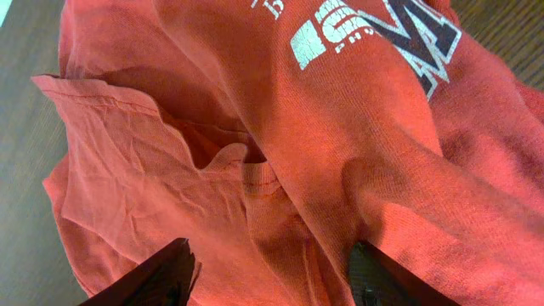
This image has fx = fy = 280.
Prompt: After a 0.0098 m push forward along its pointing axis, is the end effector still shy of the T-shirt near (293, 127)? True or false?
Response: true

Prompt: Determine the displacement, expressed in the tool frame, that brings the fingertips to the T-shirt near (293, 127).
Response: 0.009 m to the right / 0.038 m up / 0.020 m forward

